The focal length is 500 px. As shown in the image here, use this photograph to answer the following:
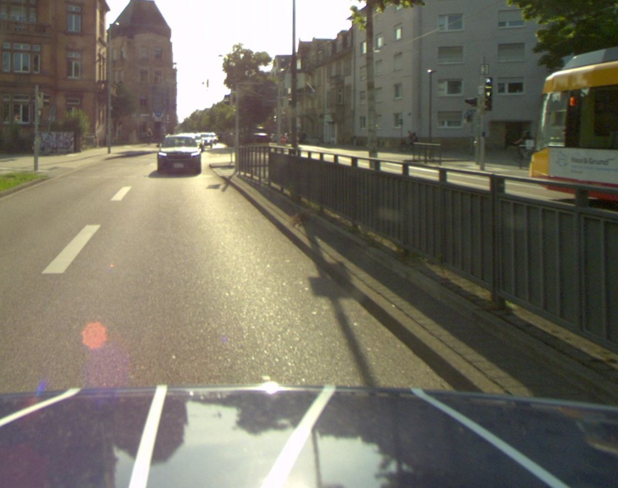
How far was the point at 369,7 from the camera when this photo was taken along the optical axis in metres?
6.56

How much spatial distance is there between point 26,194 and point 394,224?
11058mm

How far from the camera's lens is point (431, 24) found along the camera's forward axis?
46.6 metres

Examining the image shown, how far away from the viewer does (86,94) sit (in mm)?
35147

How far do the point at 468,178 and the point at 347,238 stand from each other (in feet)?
45.7

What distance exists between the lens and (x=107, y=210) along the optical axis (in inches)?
407

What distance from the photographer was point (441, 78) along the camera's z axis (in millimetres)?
47648

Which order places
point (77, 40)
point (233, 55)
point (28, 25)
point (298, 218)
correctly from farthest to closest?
point (233, 55) > point (77, 40) > point (28, 25) > point (298, 218)

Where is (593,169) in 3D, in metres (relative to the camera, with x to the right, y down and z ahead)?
(5.39, -1.63, 11.90)

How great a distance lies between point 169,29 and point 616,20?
57.5 meters

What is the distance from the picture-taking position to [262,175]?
42.9 feet

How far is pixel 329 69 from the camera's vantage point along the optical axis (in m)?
71.1

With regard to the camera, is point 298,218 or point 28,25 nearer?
point 298,218

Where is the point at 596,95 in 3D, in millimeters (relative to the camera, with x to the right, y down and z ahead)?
(5685, -3199, 12022)

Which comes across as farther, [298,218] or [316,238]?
[298,218]

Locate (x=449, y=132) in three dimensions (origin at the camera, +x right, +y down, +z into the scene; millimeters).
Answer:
(11858, -10136, 48612)

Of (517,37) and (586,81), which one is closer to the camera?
(586,81)

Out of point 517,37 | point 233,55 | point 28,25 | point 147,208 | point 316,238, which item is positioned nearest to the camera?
point 316,238

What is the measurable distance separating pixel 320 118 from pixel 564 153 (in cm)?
6292

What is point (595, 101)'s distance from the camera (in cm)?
1216

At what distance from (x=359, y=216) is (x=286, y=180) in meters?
3.93

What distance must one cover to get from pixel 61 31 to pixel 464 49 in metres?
34.9

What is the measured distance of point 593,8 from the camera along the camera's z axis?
2551 cm
